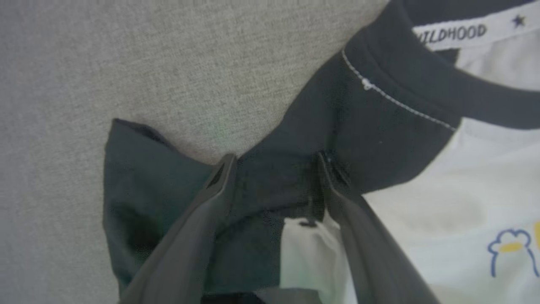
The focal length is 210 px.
Do you think the point at (x=371, y=278) or the point at (x=115, y=85) is closer to the camera?
[A] the point at (x=115, y=85)
[B] the point at (x=371, y=278)
-> B
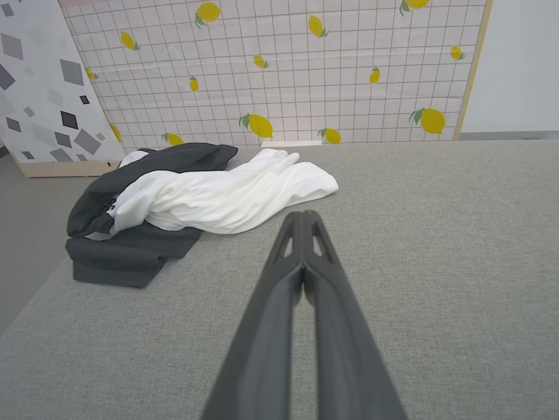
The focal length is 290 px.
Do you think the point at (x=75, y=158) or the point at (x=548, y=76) is closer to the camera?
[A] the point at (x=75, y=158)
[B] the point at (x=548, y=76)
-> B
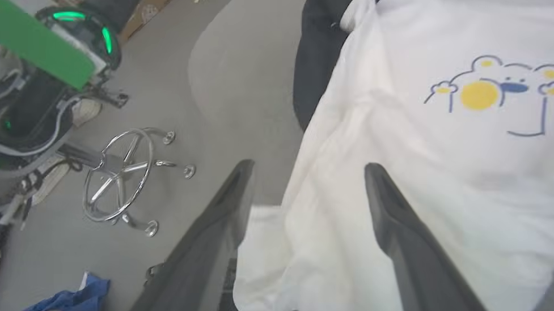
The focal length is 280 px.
Do you think the point at (x=494, y=110) or the point at (x=102, y=146) is closer to the camera?
[A] the point at (x=494, y=110)
[B] the point at (x=102, y=146)
-> A
